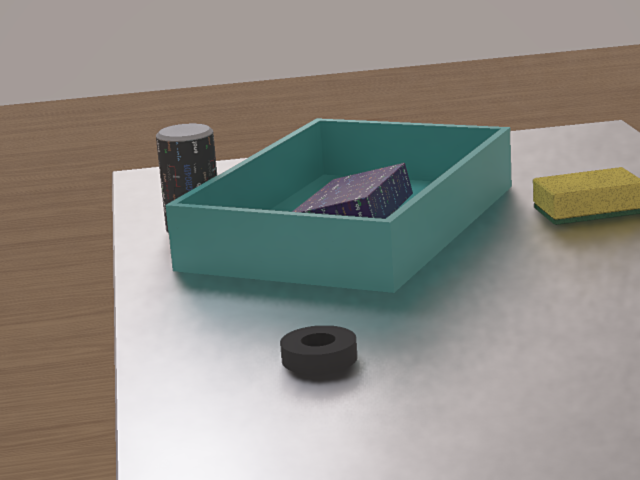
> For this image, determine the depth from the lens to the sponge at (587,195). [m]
That's 1.67 m.
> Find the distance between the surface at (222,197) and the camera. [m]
It's about 1.68 m away.
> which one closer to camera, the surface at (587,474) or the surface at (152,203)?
The surface at (587,474) is the nearer one.
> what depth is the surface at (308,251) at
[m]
Its depth is about 1.53 m.
